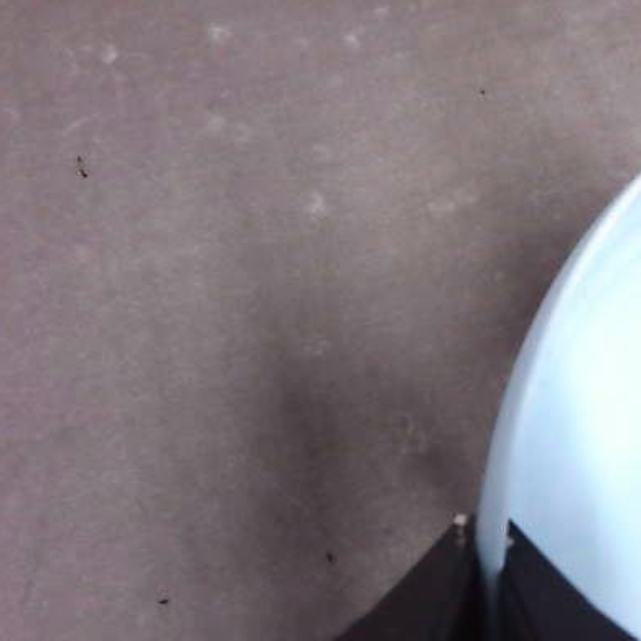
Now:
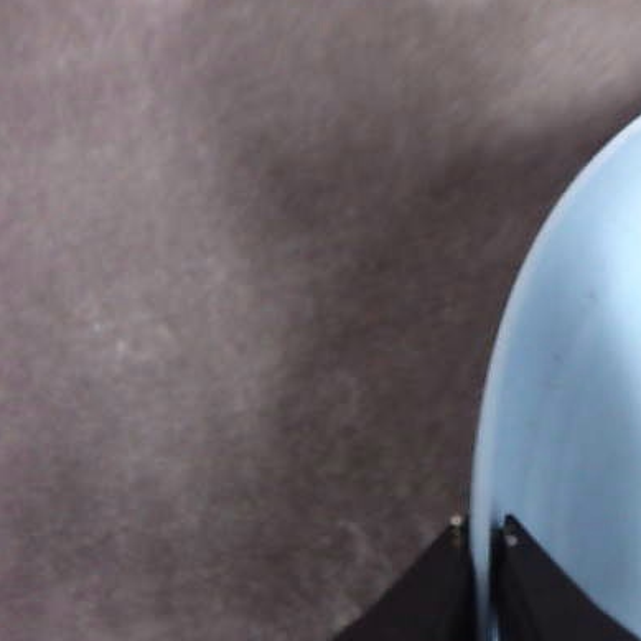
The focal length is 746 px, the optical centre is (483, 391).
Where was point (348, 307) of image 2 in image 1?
[388, 333]
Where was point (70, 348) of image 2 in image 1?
[263, 354]
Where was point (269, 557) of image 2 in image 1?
[359, 436]
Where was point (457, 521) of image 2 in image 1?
on the gripper
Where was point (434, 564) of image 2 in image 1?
on the gripper
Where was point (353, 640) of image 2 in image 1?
on the gripper
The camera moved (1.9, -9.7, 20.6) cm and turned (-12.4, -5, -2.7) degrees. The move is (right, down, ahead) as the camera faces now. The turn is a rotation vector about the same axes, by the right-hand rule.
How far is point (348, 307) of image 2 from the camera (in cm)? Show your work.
Match in image 1: (388, 333)
Lens distortion: small
Without the rotation = (388, 333) rotated by (12.4, 5, 2.7) degrees = (458, 163)
Disparity in y = 163 − 307 = -144 px
Pixels from centre = 163 − 391 = -228 px
Depth = (focal length × move down − pixels from centre × move ahead) / disparity = (746 × (-9.7) − (-228) × 20.6) / (-144) = (-7236.2 − (-4696.8)) / (-144) = -2539.4 / (-144) = 17.6 cm
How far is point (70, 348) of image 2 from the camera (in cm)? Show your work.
Match in image 1: (263, 354)
Lens distortion: small
Without the rotation = (263, 354) rotated by (12.4, 5, 2.7) degrees = (332, 181)
Disparity in x = 332 − 70 = 262 px
Pixels from centre = 332 − 483 = -151 px
Depth = (focal length × move right − pixels from centre × move ahead) / disparity = (746 × 1.9 − (-151) × 20.6) / 262 = (1417.4 − (-3110.6)) / 262 = 4528 / 262 = 17.3 cm
